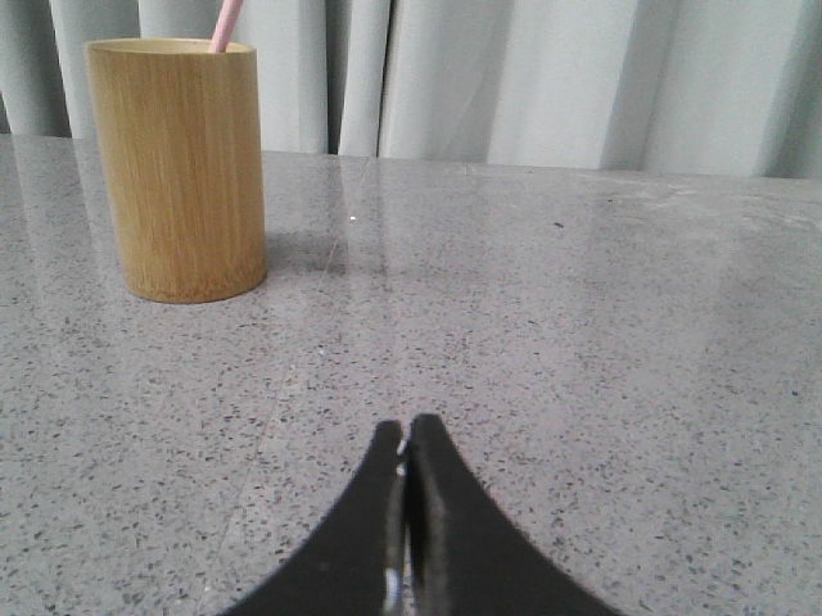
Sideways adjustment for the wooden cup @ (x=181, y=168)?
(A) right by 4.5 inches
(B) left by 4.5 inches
(B) left by 4.5 inches
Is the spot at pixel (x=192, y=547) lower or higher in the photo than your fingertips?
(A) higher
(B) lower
(B) lower
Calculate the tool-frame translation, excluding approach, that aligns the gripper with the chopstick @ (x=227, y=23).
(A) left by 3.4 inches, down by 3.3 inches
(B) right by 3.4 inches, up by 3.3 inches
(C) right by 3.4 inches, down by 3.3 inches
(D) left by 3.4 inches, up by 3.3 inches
(D) left by 3.4 inches, up by 3.3 inches
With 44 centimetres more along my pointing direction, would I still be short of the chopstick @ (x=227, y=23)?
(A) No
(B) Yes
(A) No
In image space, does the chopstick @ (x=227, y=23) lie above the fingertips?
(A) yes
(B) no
(A) yes
